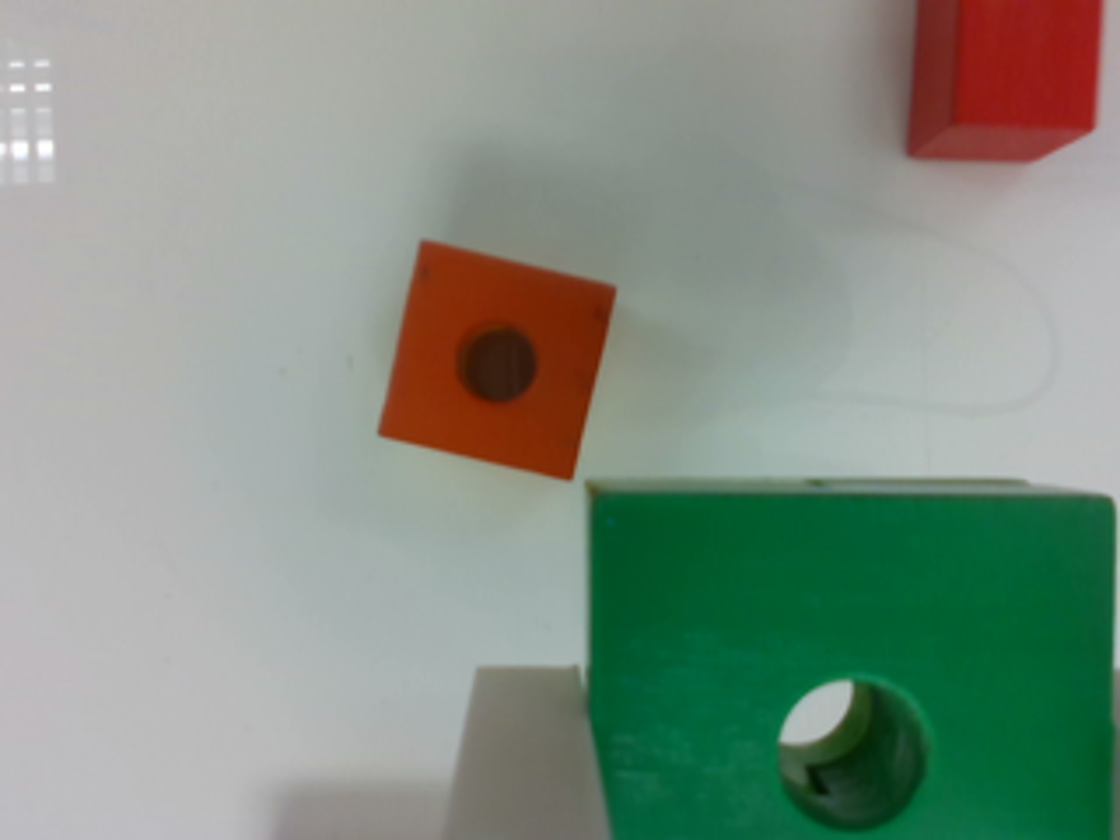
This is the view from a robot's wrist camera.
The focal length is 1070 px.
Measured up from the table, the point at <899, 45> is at 0.000 m.
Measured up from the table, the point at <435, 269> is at 0.031 m.
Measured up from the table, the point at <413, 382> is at 0.032 m.
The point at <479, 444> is 0.033 m above the table.
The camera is 0.228 m above the table.
